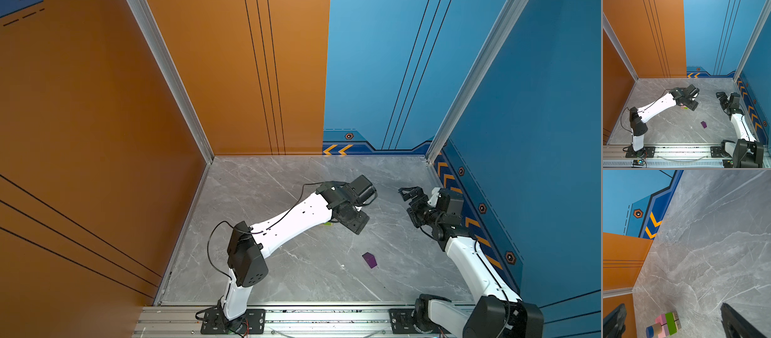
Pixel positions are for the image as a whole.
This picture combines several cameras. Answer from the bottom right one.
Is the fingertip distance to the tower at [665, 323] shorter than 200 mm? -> No
